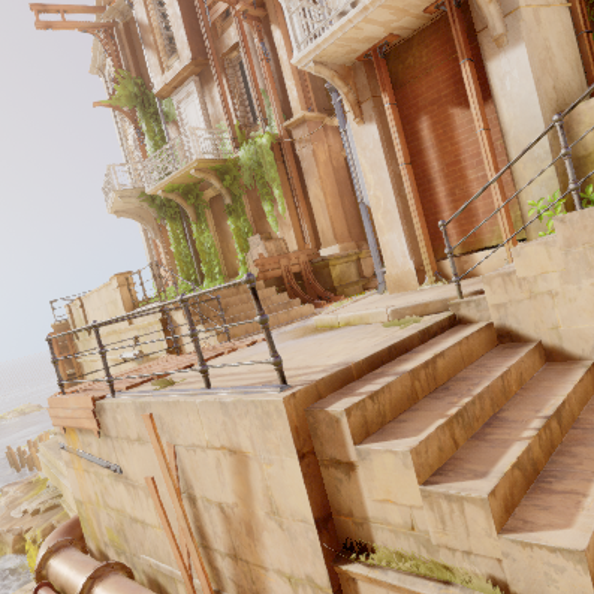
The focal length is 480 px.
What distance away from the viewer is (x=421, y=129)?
8665 mm

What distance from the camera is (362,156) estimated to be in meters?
9.24

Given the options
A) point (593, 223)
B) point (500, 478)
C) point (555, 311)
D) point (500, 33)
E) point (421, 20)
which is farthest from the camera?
point (421, 20)

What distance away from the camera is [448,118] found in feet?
27.1

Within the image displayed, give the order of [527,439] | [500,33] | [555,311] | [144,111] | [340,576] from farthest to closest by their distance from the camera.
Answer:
[144,111] > [500,33] > [555,311] > [340,576] > [527,439]

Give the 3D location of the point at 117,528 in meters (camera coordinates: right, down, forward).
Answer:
(-2.46, 3.17, 6.50)

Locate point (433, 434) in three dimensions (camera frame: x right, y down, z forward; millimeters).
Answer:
(978, 994, 3467)

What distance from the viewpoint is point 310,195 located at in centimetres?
1524

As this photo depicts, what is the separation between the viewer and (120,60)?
21.0 metres

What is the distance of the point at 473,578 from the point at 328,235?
12.6 m

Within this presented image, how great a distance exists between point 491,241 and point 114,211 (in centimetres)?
1892

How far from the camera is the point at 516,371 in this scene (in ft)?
15.4

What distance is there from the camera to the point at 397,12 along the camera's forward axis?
7.50 metres

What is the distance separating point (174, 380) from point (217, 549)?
7.24 feet

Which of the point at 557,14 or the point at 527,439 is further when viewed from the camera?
the point at 557,14

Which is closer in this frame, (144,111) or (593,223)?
(593,223)

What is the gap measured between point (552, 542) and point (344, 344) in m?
3.13

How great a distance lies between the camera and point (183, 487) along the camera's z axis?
198 inches

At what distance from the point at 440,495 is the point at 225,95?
1687 cm

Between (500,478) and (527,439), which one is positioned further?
(527,439)

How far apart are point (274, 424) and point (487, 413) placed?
1825mm

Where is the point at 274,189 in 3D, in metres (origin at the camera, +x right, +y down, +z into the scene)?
(-0.75, -3.54, 15.72)

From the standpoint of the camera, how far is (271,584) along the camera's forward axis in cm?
429
